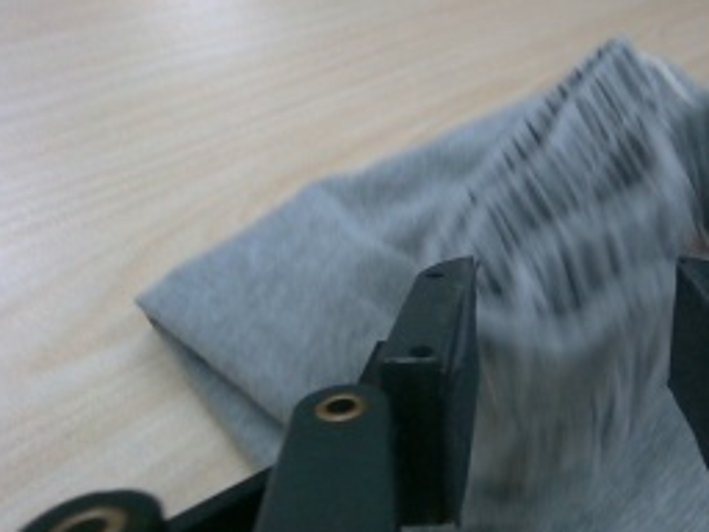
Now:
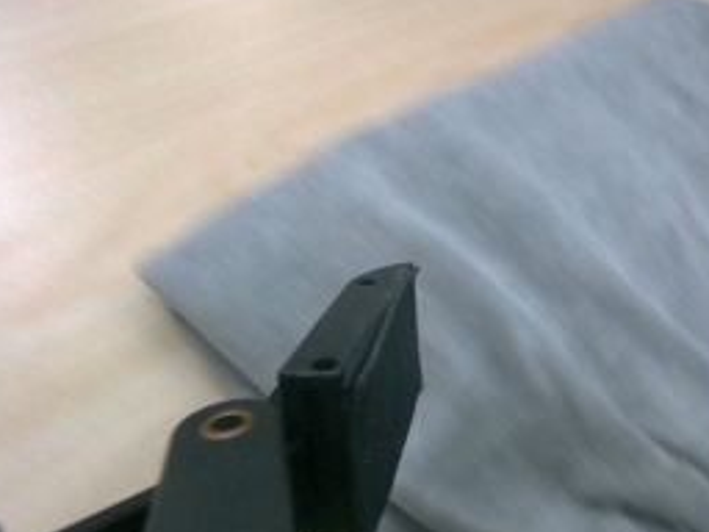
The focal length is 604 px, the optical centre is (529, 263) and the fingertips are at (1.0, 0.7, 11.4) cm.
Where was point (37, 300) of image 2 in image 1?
[46, 348]
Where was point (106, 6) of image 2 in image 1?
[101, 79]
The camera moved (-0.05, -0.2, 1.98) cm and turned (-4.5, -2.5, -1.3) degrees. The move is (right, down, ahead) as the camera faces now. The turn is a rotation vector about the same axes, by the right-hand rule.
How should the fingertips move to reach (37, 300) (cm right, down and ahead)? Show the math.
In image 1: (46, 348)
Lens distortion: small
Without the rotation = (46, 348) rotated by (4.5, 2.5, 1.3) degrees = (90, 288)
Shift in x = 90 - 37 = 53 px
Pixels from centre = 90 - 529 = -439 px
Depth = (focal length * move right - pixels from centre * move ahead) / shift = (604 * (-0.05) - (-439) * 1.98) / 53 = (-30.2 - (-869.22)) / 53 = 839.02 / 53 = 15.8 cm
Right of the camera = (x - centre x) * depth / focal length = (37 - 529) * 15.8 / 604 = -12.9 cm
Down from the camera = (y - centre y) * depth / focal length = (300 - 263) * 15.8 / 604 = 1.0 cm
Offset = (right, down, depth) - fingertips = (-12.9, 1.0, 15.8) - (1.0, 0.7, 11.4) = (-13.9, 0.3, 4.4) cm
Between the fingers? no
